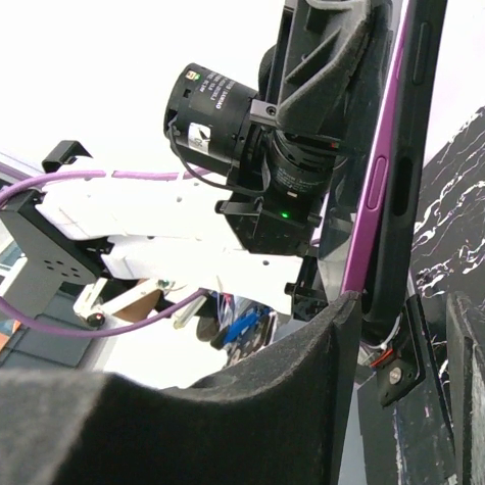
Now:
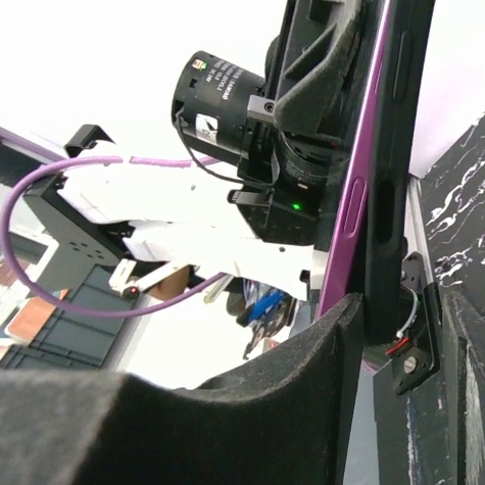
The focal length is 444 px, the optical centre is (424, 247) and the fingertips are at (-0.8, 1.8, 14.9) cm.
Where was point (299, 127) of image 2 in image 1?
[302, 128]
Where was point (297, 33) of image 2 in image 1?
[296, 42]
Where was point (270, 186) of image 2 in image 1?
[260, 193]
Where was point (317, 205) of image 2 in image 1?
[306, 214]
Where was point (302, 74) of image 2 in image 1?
[306, 77]
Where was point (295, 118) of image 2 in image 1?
[299, 119]
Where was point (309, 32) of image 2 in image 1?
[307, 41]
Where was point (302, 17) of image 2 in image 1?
[300, 28]
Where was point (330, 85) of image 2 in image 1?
[336, 85]
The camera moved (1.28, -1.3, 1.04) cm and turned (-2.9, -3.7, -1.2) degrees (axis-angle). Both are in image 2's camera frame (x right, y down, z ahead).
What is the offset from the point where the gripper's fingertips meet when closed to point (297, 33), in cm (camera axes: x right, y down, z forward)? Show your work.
In image 1: (296, 42)
Lens distortion: small
Corrected for the turn = (296, 42) rotated by (2.9, 3.7, 1.2) degrees = (328, 15)
Disparity in x = 328 - 297 = 31 px
Pixels from centre = 328 - 424 = -96 px
Depth = (focal length * move right - pixels from centre * move ahead) / disparity = (444 * 1.28 - (-96) * 1.04) / 31 = (568.32 - (-99.84)) / 31 = 668.16 / 31 = 21.6 cm
Right of the camera = (x - centre x) * depth / focal length = (297 - 424) * 21.6 / 444 = -6.2 cm
Down from the camera = (y - centre y) * depth / focal length = (33 - 247) * 21.6 / 444 = -10.4 cm
From the fingertips = (right, down, depth) - fingertips = (-6.2, -10.4, 21.6) - (-0.8, 1.8, 14.9) = (-5.4, -12.2, 6.7) cm
Between the fingers? no
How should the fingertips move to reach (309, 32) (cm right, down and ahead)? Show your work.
In image 1: (307, 41)
Lens distortion: small
Corrected for the turn = (307, 41) rotated by (2.9, 3.7, 1.2) degrees = (339, 14)
Disparity in x = 339 - 309 = 30 px
Pixels from centre = 339 - 424 = -85 px
Depth = (focal length * move right - pixels from centre * move ahead) / disparity = (444 * 1.28 - (-85) * 1.04) / 30 = (568.32 - (-88.4)) / 30 = 656.72 / 30 = 21.9 cm
Right of the camera = (x - centre x) * depth / focal length = (309 - 424) * 21.9 / 444 = -5.7 cm
Down from the camera = (y - centre y) * depth / focal length = (32 - 247) * 21.9 / 444 = -10.6 cm
From the fingertips = (right, down, depth) - fingertips = (-5.7, -10.6, 21.9) - (-0.8, 1.8, 14.9) = (-4.9, -12.4, 7.0) cm
Between the fingers? no
